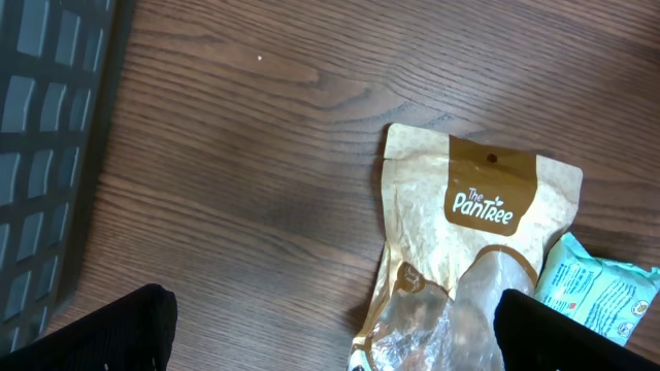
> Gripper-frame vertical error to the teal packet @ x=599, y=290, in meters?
Down by 0.101 m.
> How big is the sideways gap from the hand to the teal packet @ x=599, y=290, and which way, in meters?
Right by 0.195 m.
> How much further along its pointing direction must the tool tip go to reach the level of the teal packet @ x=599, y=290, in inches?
4.4 in.
